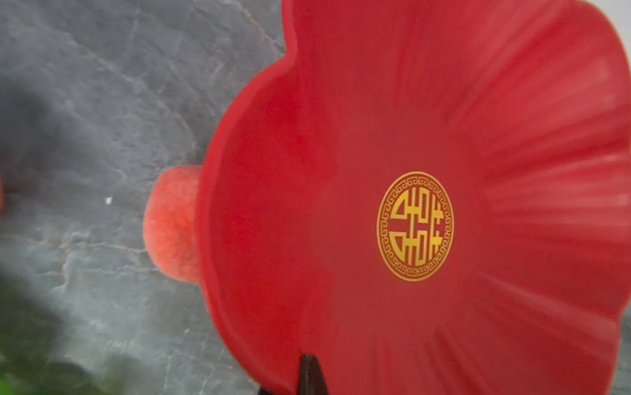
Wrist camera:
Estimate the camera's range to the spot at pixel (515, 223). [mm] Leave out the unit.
199
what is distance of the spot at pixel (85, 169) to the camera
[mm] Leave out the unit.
99
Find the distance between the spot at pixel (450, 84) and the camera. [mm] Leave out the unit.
173
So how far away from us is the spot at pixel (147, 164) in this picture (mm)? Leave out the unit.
109
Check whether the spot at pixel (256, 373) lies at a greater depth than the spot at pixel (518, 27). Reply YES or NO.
NO.
